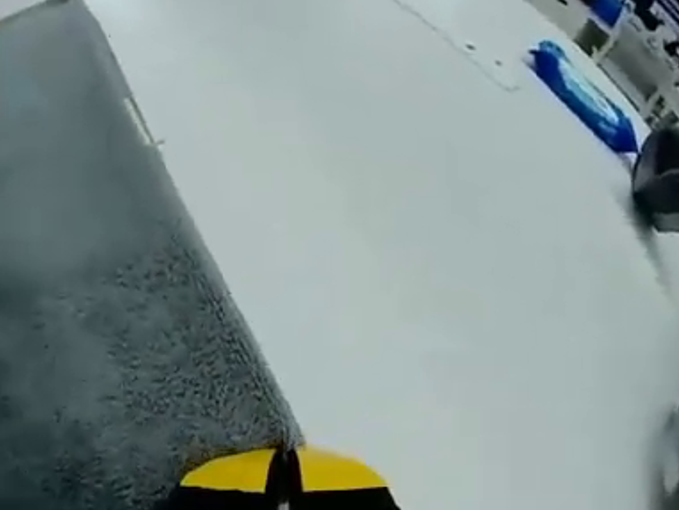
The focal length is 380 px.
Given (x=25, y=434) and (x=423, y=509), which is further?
(x=423, y=509)

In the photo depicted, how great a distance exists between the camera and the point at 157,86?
0.579 feet

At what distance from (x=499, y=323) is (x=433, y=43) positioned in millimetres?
263

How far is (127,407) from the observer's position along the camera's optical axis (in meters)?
0.099

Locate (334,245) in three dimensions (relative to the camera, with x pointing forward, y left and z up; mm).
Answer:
(164, 2, 4)

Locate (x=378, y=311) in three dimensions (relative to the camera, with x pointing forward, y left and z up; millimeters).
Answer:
(156, -17, -23)

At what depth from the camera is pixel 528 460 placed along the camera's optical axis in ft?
0.488

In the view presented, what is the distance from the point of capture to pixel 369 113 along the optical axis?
0.708ft

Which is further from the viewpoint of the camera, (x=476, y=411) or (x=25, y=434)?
(x=476, y=411)

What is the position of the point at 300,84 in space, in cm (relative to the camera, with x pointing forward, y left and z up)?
(21.0, 2.0, 10.2)

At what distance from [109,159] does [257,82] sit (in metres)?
0.101

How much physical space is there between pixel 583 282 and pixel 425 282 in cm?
14.1

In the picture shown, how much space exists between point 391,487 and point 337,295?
81 millimetres

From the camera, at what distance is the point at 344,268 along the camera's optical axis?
160mm

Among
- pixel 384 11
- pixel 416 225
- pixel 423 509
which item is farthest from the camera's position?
pixel 384 11

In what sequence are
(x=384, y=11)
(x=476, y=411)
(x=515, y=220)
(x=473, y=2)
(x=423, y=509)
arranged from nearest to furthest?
(x=423, y=509), (x=476, y=411), (x=515, y=220), (x=384, y=11), (x=473, y=2)

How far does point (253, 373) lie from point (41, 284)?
0.085m

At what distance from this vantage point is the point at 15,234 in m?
0.106

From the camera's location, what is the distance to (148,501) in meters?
0.089

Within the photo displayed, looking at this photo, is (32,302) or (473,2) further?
(473,2)

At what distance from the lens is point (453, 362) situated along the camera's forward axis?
158 mm

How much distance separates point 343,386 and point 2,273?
139mm

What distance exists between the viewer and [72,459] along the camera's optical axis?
85 millimetres
